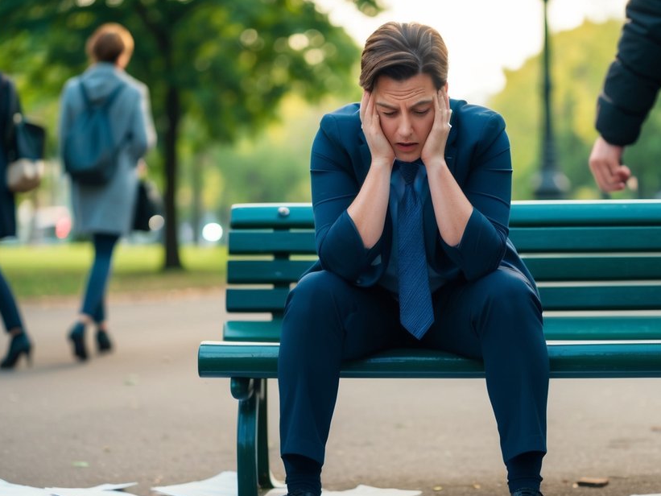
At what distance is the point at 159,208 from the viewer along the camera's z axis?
9546 mm

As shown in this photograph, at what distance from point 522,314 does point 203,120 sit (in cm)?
2376

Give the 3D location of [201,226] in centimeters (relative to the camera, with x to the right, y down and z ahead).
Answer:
(-724, -119, 7045)

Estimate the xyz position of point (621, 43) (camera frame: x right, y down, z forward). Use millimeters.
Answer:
(660, -464, 2812)

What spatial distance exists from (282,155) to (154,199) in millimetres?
61217

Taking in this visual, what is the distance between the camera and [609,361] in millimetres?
3778

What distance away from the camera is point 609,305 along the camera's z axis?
15.0 feet

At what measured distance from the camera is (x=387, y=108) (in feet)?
12.5

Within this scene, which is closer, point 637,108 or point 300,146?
point 637,108

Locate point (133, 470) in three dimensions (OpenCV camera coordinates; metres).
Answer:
(-0.80, 0.90, 5.06)

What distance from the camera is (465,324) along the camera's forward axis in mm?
3734

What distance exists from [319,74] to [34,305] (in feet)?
41.9

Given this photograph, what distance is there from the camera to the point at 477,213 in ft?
12.3

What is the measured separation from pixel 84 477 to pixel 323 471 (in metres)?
0.95

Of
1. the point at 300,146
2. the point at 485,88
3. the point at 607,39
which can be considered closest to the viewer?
the point at 607,39

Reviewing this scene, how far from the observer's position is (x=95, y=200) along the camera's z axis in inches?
359

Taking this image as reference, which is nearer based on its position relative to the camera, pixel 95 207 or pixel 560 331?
pixel 560 331

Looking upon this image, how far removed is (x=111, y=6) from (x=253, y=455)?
65.8 feet

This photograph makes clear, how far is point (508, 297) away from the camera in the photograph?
3.63 metres

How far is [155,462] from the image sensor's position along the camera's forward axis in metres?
5.23

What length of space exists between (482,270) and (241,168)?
65.1 meters

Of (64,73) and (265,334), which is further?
(64,73)

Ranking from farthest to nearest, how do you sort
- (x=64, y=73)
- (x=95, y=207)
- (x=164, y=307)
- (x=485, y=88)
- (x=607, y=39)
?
(x=485, y=88), (x=607, y=39), (x=64, y=73), (x=164, y=307), (x=95, y=207)
